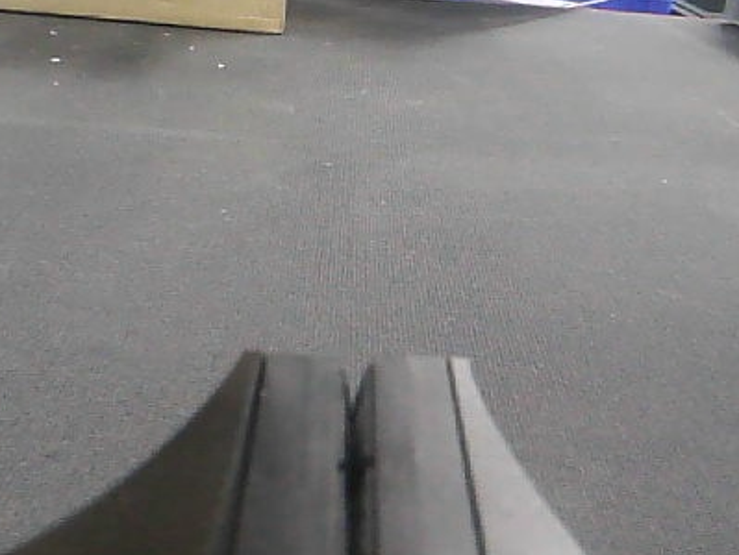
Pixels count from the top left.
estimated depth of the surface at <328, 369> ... 10.9 centimeters.
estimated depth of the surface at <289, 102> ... 74.7 centimeters.
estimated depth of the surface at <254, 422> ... 9.6 centimeters.
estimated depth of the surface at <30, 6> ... 92.5 centimeters.
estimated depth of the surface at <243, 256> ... 47.4 centimeters.
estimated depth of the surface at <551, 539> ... 8.2 centimeters.
